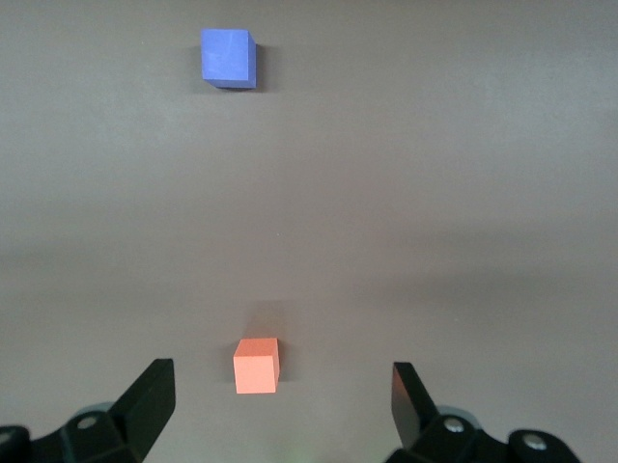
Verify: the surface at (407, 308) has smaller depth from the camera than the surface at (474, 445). no
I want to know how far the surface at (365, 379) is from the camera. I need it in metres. 0.631 m
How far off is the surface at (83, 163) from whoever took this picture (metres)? 0.558 m
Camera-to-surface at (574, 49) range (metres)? 0.518 m
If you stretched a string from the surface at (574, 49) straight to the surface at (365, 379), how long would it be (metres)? 0.587 m
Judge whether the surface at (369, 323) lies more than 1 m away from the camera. no
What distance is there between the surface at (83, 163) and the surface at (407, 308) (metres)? 0.550 m
